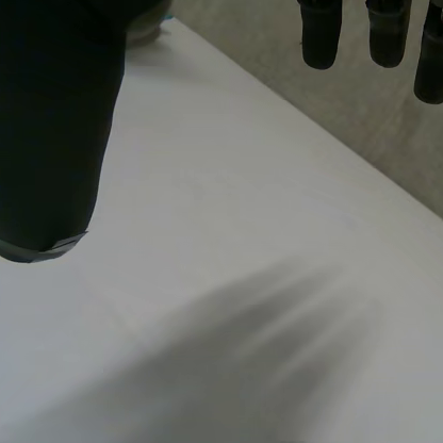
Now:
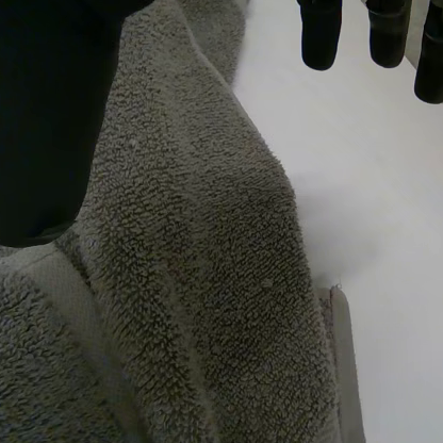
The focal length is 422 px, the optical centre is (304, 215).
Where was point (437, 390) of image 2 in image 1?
out of view
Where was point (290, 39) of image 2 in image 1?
[250, 144]
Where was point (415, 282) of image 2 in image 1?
[421, 323]
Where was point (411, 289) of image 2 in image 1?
[420, 329]
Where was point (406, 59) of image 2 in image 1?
[340, 142]
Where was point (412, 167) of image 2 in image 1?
[380, 229]
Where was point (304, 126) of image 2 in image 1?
[287, 212]
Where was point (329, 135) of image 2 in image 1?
[309, 216]
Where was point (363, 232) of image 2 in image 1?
[365, 290]
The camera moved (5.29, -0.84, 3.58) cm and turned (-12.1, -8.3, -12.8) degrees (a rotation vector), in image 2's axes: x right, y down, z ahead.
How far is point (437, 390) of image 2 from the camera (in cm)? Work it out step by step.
Match in image 1: out of view, so can't triangulate
Depth by eye: about 27.8 cm
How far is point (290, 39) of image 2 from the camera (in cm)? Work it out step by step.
Match in image 1: (250, 144)
Lens distortion: small
Corrected for the turn = (250, 144) rotated by (12.1, 8.3, 12.8) degrees = (338, 45)
Shift in x = 338 - 290 = 48 px
Pixels from centre = 338 - 304 = 34 px
Depth = (focal length * move right - pixels from centre * move ahead) / shift = (422 * 5.29 - 34 * 3.58) / 48 = (2232.38 - 121.72) / 48 = 2110.66 / 48 = 44.0 cm
